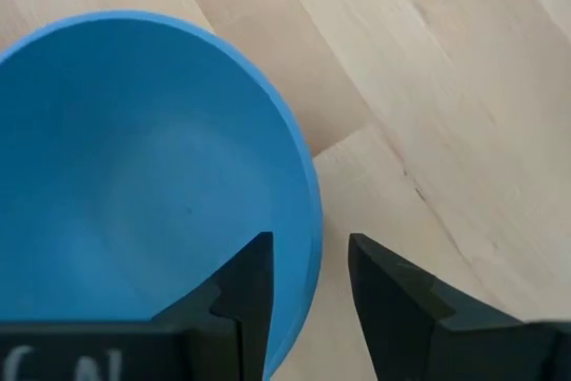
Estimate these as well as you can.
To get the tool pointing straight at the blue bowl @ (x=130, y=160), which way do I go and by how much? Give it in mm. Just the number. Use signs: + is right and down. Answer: [-87, -11]
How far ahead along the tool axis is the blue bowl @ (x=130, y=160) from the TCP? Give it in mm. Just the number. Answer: 67
